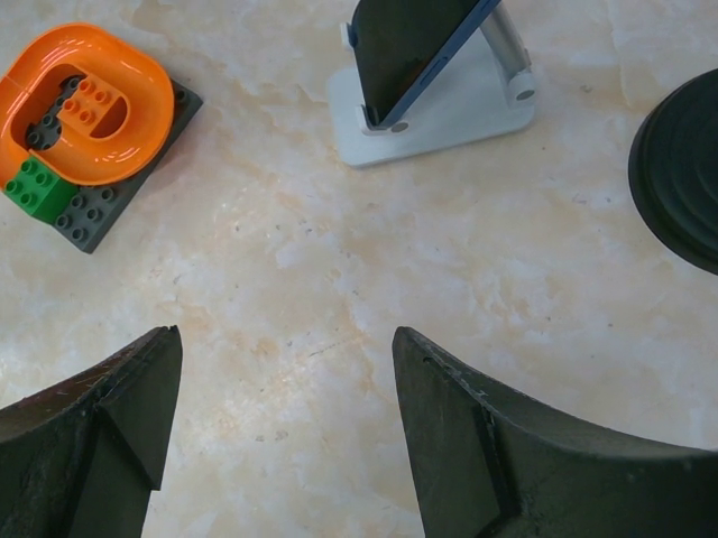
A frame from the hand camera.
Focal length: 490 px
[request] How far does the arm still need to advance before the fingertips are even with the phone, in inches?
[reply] 5.2 in
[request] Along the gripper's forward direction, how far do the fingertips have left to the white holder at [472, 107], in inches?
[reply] 6.7 in
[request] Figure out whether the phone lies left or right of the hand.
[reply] right
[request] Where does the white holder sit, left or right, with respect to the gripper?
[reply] right
